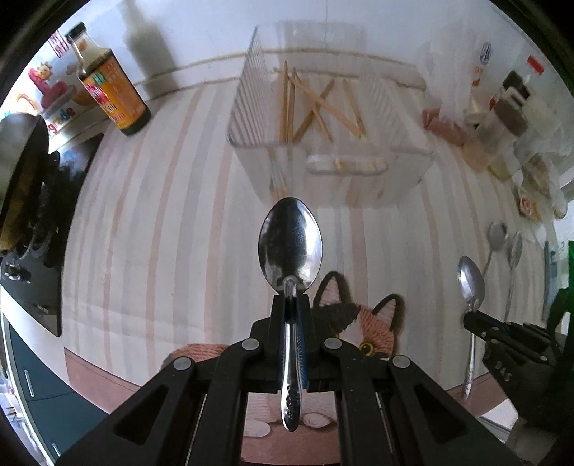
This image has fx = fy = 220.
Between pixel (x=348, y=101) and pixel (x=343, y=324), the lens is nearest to pixel (x=343, y=324).
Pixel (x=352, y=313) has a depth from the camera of 0.202 meters.
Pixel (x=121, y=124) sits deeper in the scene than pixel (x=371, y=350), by 0.052 meters.
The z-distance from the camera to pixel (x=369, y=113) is 0.264 meters.
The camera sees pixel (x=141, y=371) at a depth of 0.189 meters.
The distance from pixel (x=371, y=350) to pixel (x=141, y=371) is 0.269 meters.
